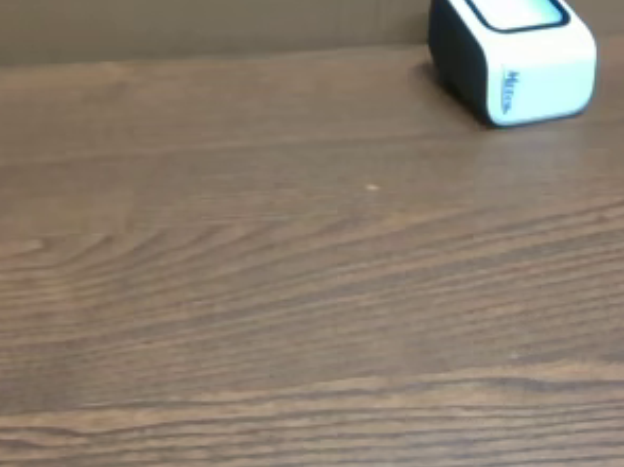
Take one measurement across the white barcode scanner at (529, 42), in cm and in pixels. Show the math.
True size ≈ 12.1 cm
Edge pixels: (429, 42), (595, 42)
Apparent size = 595 - 429 = 166 px
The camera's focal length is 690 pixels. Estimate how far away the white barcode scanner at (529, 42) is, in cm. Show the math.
Depth = focal length · true size / apparent size = 690 · 12.1 / 166 = 50.3 cm
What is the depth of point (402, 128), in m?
0.50
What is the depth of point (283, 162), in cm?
46.3
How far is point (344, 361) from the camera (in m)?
0.31
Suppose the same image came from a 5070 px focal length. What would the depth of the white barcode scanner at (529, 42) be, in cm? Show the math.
Depth = focal length · true size / apparent size = 5070 · 12.1 / 166 = 369.6 cm
